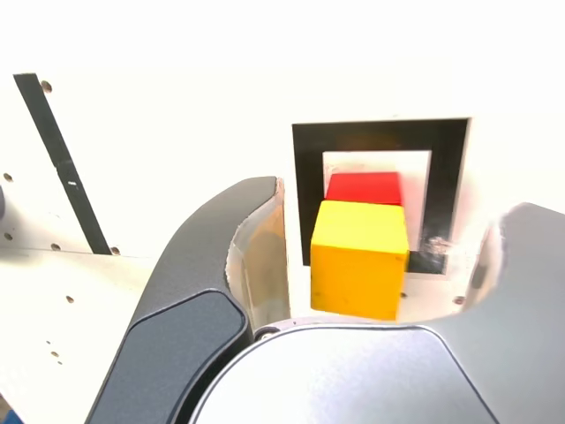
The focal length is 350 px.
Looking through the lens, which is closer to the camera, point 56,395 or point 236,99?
point 236,99

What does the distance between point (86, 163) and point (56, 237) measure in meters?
0.094

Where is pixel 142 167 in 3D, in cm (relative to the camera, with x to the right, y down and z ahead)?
(-9.9, -3.2, 24.7)

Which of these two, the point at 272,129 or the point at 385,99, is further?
the point at 272,129

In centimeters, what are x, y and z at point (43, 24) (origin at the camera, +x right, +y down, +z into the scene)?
(-14.6, -11.6, 21.1)

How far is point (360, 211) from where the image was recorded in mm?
168

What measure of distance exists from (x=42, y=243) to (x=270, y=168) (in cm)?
23.7

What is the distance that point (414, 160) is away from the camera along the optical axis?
0.658 ft

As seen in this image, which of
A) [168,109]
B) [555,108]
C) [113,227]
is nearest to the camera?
[555,108]

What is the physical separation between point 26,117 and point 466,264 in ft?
1.068

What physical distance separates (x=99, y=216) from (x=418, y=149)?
0.245 metres

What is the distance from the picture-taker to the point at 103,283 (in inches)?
12.71

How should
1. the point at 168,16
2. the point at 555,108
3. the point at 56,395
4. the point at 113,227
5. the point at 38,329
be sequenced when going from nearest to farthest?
the point at 555,108
the point at 168,16
the point at 113,227
the point at 38,329
the point at 56,395

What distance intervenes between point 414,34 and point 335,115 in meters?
0.055

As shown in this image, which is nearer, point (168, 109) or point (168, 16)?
point (168, 16)

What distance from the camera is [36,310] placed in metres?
0.373

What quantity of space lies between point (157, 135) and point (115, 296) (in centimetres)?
18.0

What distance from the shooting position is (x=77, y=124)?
0.241 metres

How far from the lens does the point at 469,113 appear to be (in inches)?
7.16

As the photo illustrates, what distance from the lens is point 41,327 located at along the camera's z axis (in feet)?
1.271

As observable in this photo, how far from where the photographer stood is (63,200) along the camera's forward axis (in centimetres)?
28.1

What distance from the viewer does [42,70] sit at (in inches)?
8.92

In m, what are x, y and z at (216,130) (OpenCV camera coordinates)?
(-0.040, -0.052, 0.219)
